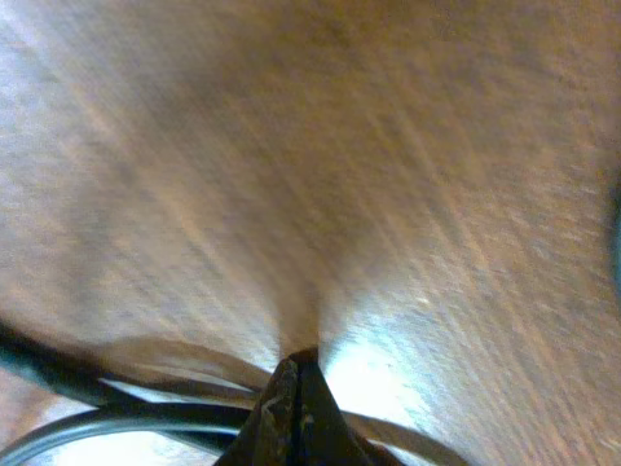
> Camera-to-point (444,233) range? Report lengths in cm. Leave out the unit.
8.1
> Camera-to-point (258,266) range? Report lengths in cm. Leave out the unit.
8.6
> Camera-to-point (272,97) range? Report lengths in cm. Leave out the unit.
7.0
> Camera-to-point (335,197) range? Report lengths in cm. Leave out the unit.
7.8
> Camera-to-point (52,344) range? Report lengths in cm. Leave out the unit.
9.9
